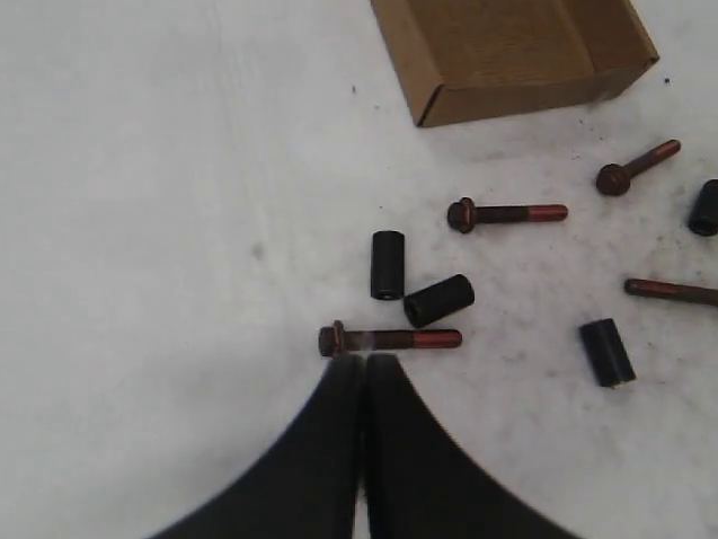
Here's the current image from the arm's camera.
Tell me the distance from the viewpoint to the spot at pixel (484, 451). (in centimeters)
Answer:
about 28.0 cm
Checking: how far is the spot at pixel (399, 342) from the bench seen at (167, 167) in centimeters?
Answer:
about 15.0 cm
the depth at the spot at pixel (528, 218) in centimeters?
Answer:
about 31.9 cm
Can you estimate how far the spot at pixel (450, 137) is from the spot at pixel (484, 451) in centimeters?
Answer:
about 17.9 cm
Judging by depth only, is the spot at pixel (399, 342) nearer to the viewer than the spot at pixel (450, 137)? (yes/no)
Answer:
yes
